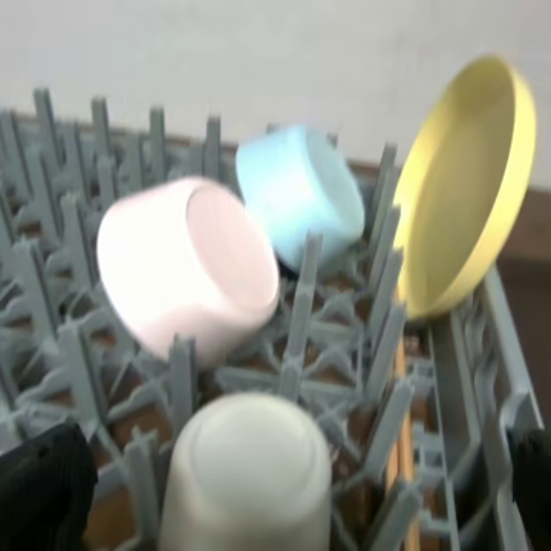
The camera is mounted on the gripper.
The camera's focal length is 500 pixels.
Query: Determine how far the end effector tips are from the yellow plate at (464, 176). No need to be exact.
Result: approx. 0.31 m
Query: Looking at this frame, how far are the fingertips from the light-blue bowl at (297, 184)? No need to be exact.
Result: approx. 0.27 m
